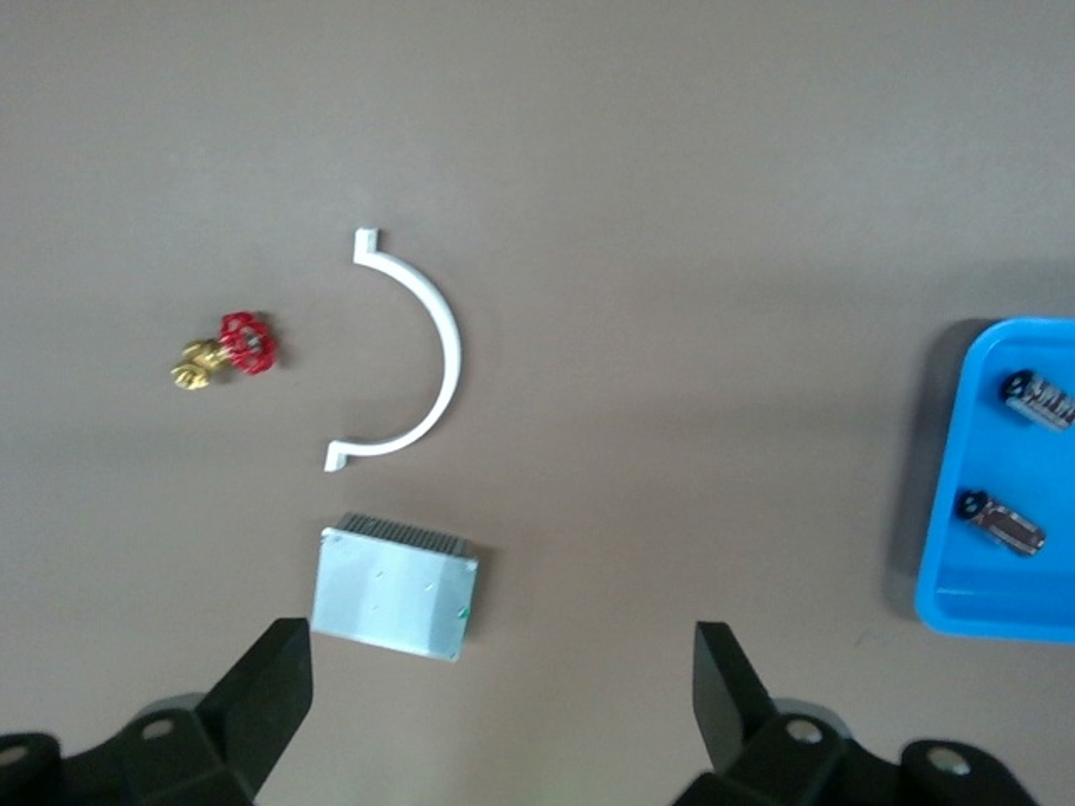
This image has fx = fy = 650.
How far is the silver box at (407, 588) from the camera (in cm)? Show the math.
Actual span ≈ 13.0 cm
Edges: (320, 568), (471, 603)
Apparent span = √((471 − 320)² + (603 − 568)²) = 155 px
Distance from the camera = focal length × actual span ÷ apparent span = 650 × 13.0 ÷ 155 = 54.5 cm
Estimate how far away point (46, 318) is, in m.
0.541
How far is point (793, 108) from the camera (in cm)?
47.4
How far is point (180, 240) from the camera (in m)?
0.520
